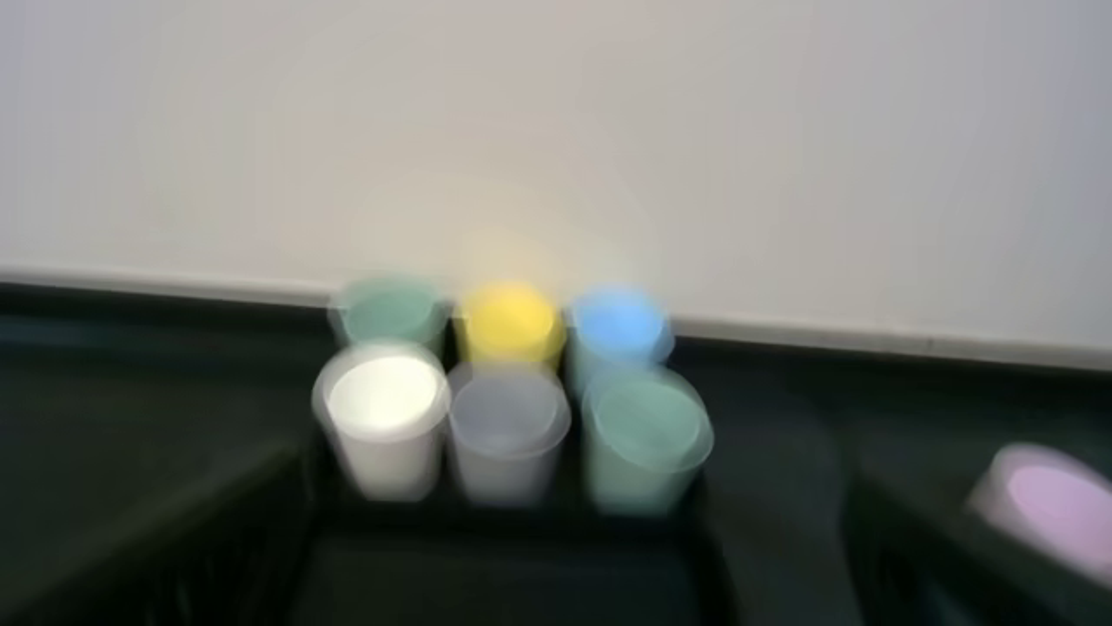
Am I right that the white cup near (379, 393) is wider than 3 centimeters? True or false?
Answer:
true
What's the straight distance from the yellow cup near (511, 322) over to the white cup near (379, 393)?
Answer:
10.9 centimeters
